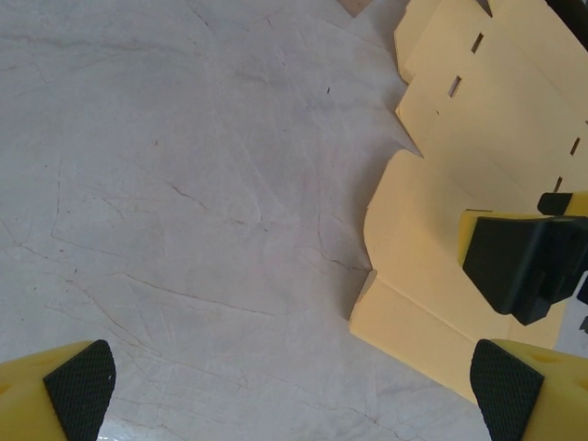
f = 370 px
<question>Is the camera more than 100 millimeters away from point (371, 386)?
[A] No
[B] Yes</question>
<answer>[B] Yes</answer>
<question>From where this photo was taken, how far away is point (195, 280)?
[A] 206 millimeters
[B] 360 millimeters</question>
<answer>[A] 206 millimeters</answer>
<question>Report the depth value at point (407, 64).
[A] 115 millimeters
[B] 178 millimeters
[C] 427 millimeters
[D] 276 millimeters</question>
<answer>[D] 276 millimeters</answer>
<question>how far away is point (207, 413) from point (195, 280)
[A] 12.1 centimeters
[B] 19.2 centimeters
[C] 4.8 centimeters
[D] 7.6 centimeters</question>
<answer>[D] 7.6 centimeters</answer>
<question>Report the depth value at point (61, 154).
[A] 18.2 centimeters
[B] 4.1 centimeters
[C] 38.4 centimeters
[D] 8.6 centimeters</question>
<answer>[A] 18.2 centimeters</answer>
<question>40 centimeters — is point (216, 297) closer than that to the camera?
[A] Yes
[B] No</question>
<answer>[A] Yes</answer>
